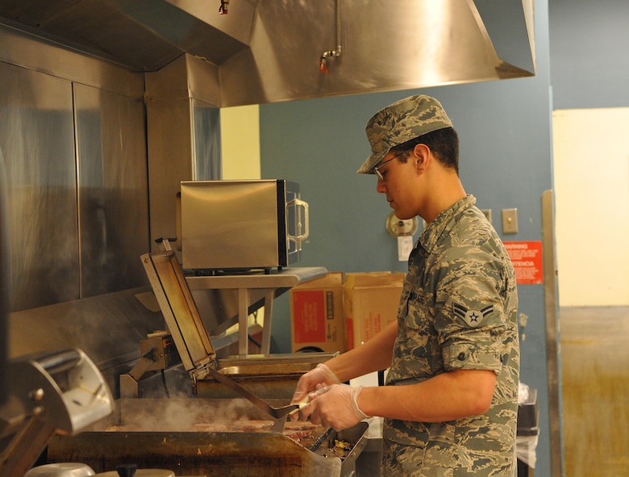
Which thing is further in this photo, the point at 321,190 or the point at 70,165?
the point at 321,190

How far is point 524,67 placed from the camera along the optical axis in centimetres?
300

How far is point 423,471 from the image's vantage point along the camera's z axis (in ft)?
5.40

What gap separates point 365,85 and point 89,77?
1.18 m

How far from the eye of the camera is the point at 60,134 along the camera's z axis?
2336 mm

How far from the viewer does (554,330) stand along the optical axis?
373 centimetres

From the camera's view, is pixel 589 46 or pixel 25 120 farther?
pixel 589 46

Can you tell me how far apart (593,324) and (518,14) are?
2.43 meters

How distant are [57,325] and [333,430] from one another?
0.90m

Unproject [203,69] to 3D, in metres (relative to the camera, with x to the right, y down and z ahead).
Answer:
(-0.47, -0.72, 2.98)

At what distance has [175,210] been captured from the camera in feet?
9.29

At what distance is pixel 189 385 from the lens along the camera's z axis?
103 inches

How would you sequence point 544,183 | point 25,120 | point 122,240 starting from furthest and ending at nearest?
point 544,183 > point 122,240 > point 25,120

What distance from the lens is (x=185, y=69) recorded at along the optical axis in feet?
9.24

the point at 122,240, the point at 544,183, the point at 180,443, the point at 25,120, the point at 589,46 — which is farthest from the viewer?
the point at 589,46

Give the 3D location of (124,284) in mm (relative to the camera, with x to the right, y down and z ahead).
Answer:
(-718, 174, 2643)

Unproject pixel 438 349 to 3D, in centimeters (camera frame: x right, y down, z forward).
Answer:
(29, 26, 164)

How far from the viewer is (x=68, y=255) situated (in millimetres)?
2336

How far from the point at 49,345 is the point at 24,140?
64 cm

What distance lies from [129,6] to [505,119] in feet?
7.45

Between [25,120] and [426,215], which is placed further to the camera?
[25,120]

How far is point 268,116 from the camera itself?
4.07 meters

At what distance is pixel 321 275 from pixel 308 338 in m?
1.13
